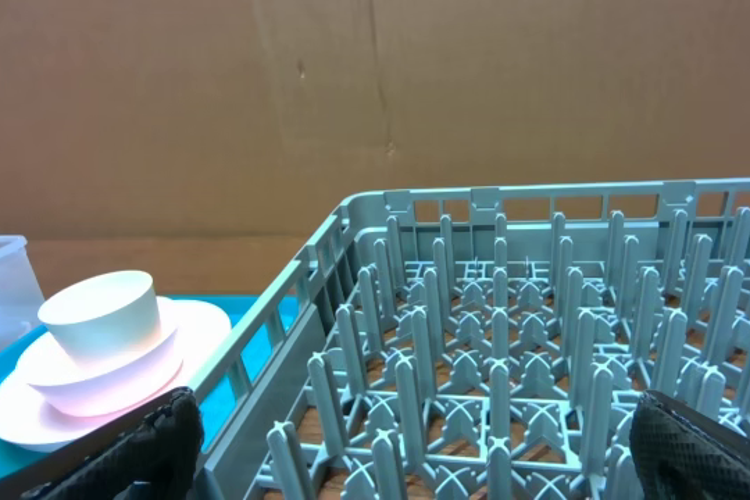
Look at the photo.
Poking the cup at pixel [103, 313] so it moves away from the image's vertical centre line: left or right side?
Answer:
right
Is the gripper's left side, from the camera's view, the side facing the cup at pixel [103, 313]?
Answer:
yes
